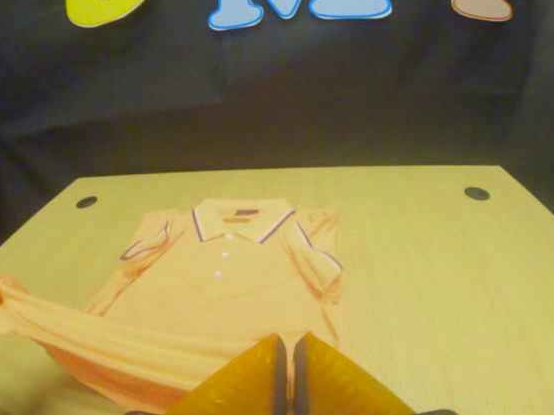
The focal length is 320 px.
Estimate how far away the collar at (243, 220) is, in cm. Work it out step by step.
Real span ≈ 15.2 cm
Opposite edges: (193, 219), (285, 221)
Span in pixels = √((285 - 193)² + (221 - 219)²) = 92 px
Distance = focal length × real span / span in pixels = 320 × 15.2 / 92 = 52.9 cm
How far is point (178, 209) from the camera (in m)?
0.543
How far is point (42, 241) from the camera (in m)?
0.471
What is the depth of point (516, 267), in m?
0.360
